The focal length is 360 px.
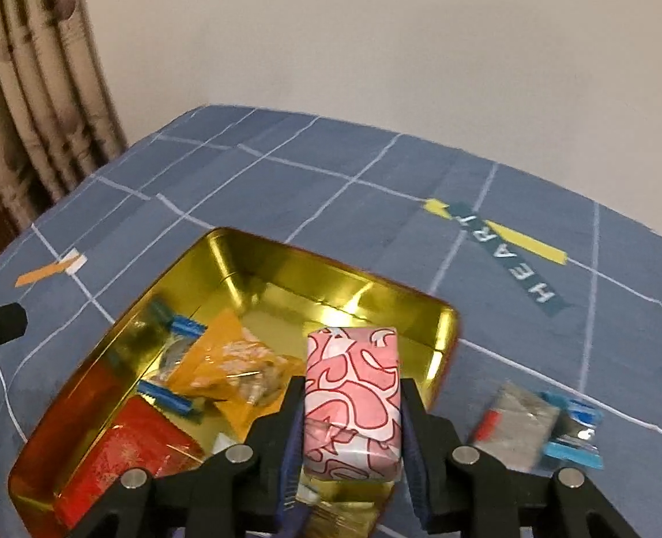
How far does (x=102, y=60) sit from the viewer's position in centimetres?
70.7

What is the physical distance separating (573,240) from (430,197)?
14.4cm

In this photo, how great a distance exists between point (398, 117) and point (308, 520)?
0.420 meters

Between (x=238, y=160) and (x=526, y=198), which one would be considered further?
(x=238, y=160)

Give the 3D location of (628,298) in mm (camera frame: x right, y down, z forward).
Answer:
(249, 20, 219)

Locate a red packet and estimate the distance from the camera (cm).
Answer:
(138,441), 16.5 cm

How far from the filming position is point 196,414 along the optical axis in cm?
19.0

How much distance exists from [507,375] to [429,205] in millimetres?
174

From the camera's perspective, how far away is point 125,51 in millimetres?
628

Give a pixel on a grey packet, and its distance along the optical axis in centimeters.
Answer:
(522,425), 14.6 centimeters

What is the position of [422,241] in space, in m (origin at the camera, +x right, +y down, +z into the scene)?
(0.074, -0.023, 0.281)

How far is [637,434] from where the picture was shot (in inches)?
5.71

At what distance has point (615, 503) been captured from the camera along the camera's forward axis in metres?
0.120

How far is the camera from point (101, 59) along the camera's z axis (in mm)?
706

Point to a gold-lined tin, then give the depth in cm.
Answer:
[339, 292], 21.8 cm

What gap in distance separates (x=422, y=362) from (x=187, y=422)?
0.148 meters

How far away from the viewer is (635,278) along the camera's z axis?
233 mm

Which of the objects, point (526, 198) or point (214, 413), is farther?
point (526, 198)

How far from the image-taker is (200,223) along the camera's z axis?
12.71 inches

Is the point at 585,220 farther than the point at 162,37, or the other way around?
the point at 162,37

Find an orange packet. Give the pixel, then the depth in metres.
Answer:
[236, 361], 0.190 metres

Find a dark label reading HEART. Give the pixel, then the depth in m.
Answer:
(507, 257), 0.262 m

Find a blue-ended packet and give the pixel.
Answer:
[576,430]
